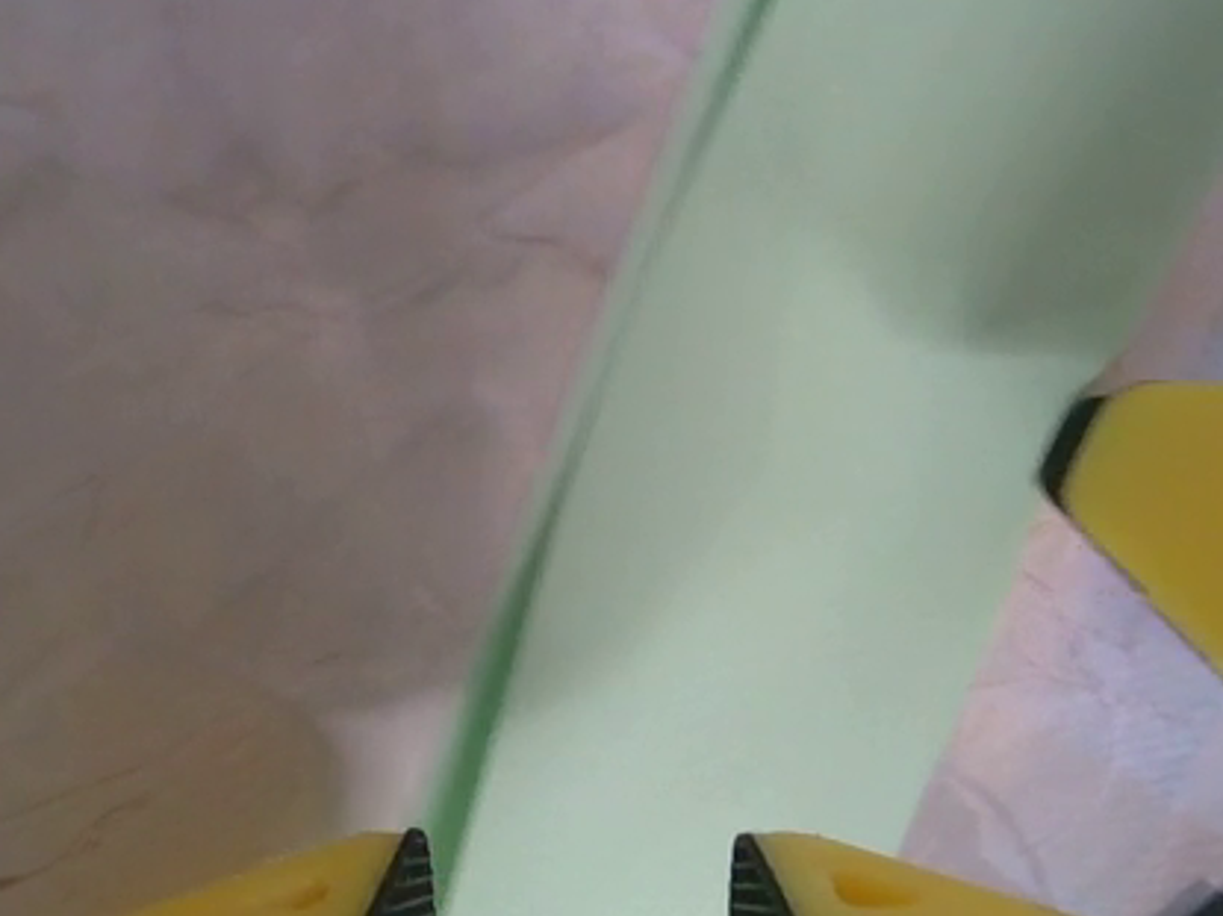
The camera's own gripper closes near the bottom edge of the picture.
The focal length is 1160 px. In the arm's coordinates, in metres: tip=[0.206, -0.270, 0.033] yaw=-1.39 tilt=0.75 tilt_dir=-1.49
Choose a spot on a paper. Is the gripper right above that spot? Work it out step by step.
Paper: at (823, 511)
Spot straight below the gripper: (449, 779)
Offset right in the picture ≈ 0.051 m
Offset up in the picture ≈ 0.007 m
Picture right, in the arm's axes = (cos(yaw), sin(yaw)) = (cos(-1.39), sin(-1.39)) = (0.180, -0.984)
Picture up, in the arm's axes = (-sin(yaw), cos(yaw)) = (0.984, 0.180)
Move = offset right * picture right + offset up * picture up = 0.051 * (0.180, -0.984) + 0.007 * (0.984, 0.180) = (0.016, -0.049) m
New position = tip + move = (0.206, -0.270) + (0.016, -0.049) = (0.222, -0.319) m
Distance to move = sqrt(0.016^2 + (-0.049)^2) = 0.052 m
Lined up (within 0.02 m)? 0.052 >= 0.02, so no
